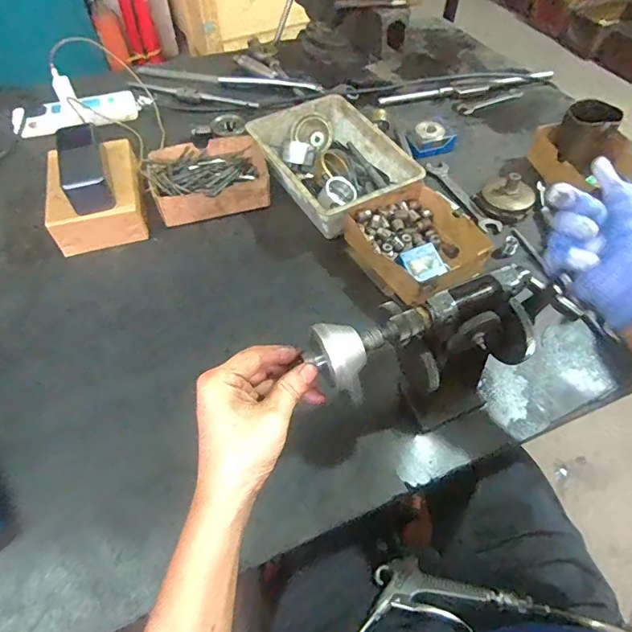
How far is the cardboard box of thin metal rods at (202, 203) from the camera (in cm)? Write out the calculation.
Opposite edges: (150, 191), (267, 166)
Actual size: about 18.4 cm
Size in pixels = sqrt((267 - 150)^2 + (191 - 166)^2) = 120 px
Focal length: about 450 px
Depth = focal length * actual size / size in pixels = 450 * 18.4 / 120 = 69.0 cm
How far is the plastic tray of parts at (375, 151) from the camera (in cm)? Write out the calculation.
Opposite edges: (256, 118), (336, 238)
Actual size: about 22.2 cm
Size in pixels = sqrt((336 - 256)^2 + (238 - 118)^2) = 144 px
Depth = focal length * actual size / size in pixels = 450 * 22.2 / 144 = 69.4 cm
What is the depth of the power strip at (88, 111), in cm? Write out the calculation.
Opposite edges: (12, 125), (139, 103)
Actual size: about 22.8 cm
Size in pixels = sqrt((139 - 12)^2 + (125 - 103)^2) = 129 px
Depth = focal length * actual size / size in pixels = 450 * 22.8 / 129 = 79.5 cm
